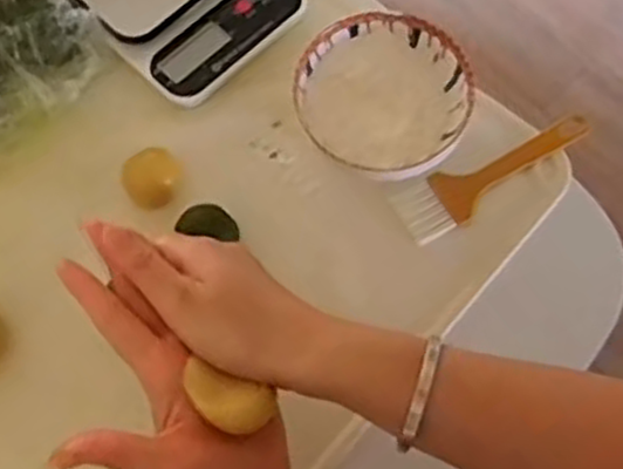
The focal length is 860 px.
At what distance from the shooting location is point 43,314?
0.578 meters

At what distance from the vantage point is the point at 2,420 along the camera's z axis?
0.554 m

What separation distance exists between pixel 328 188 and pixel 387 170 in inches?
2.14

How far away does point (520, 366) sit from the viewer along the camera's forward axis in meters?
0.424

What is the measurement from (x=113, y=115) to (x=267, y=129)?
0.355ft

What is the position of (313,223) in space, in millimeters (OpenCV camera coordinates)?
(1, -8, 581)

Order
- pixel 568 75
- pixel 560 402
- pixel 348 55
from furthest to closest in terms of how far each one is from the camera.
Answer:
1. pixel 568 75
2. pixel 348 55
3. pixel 560 402

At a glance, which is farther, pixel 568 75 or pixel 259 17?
pixel 568 75

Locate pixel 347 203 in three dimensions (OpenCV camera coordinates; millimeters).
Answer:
(24, -21, 578)

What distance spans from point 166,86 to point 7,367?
0.217 metres

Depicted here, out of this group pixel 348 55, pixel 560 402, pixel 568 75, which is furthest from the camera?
pixel 568 75

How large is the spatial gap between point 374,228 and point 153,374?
198 mm

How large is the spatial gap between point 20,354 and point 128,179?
134 millimetres

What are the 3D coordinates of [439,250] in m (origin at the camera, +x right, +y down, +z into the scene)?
(0.085, 0.010, 0.570)

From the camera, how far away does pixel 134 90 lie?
0.604 meters

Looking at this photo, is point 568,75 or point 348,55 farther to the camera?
point 568,75

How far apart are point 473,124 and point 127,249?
0.873 feet

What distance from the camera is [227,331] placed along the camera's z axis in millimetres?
431

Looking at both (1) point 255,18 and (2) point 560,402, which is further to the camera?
(1) point 255,18

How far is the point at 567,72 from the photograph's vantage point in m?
1.515

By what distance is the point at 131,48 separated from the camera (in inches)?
23.90

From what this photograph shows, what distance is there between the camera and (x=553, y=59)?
1501 mm

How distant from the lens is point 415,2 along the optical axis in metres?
1.498
